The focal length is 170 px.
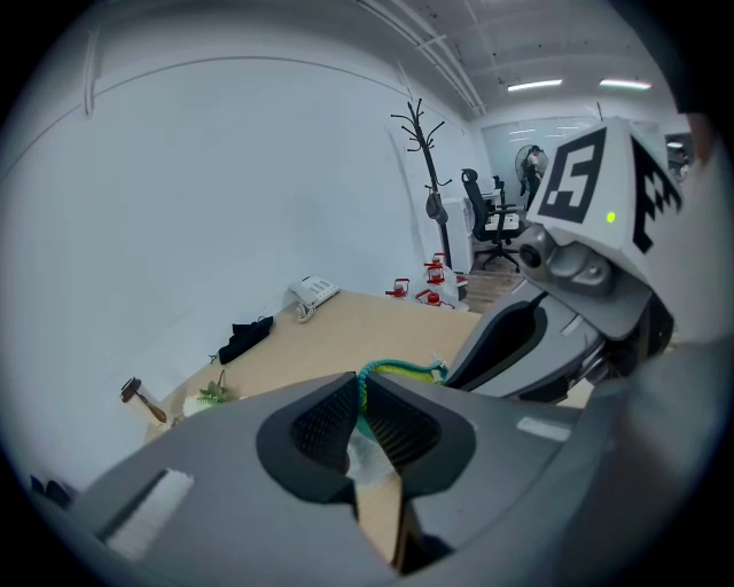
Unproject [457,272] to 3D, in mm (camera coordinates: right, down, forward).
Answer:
(1123, -217, 1918)

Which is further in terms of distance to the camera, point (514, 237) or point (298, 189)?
point (514, 237)

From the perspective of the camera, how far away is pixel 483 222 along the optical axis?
162.2 cm

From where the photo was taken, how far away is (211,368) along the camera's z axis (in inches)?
19.57

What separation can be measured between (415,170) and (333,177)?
98.8cm

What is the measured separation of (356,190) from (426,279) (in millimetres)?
725

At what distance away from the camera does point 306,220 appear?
0.79 metres

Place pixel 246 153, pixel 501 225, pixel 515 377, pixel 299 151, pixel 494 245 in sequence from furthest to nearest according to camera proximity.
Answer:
pixel 494 245 → pixel 501 225 → pixel 299 151 → pixel 246 153 → pixel 515 377

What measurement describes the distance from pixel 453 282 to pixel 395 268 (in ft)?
1.49

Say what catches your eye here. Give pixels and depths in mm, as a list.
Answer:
- teal zip (403, 369): 136 mm

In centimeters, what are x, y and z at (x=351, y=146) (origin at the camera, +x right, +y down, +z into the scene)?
(-7.5, -91.3, 90.4)

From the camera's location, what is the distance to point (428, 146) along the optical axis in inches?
42.41

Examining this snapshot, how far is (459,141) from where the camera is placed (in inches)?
80.44

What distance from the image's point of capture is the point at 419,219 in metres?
1.47

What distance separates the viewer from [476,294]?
5.089ft

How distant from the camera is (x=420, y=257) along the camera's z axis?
151.7cm

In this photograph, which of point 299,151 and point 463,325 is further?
point 299,151

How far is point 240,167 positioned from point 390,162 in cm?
106.8
